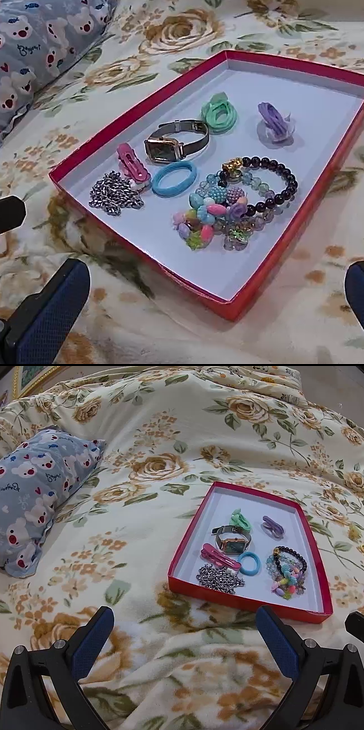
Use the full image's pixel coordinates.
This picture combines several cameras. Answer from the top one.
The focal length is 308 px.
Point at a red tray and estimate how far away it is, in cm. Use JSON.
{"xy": [308, 100], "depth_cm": 32.6}
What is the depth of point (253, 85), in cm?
36.9
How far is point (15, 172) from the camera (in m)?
0.380
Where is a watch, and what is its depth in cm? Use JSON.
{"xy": [171, 142], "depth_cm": 26.9}
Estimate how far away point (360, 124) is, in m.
0.278
